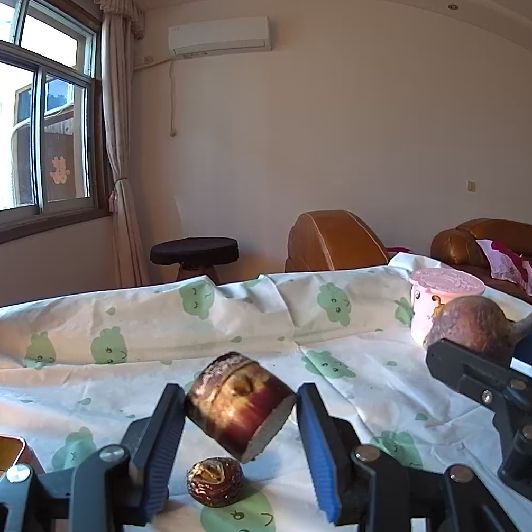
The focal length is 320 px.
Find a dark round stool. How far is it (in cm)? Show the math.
Location: (197, 255)
Edges: (150, 260), (236, 260)
Size in pixels = 236 - 150 = 86 px
Physical size ~ 55.9 cm
Depth = focal length * physical size / size in pixels = 320 * 55.9 / 86 = 208.0 cm
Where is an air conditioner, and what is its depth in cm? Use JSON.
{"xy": [238, 35], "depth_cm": 178.3}
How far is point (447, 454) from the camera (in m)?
0.19
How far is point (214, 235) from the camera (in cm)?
247.4
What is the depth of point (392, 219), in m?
2.28
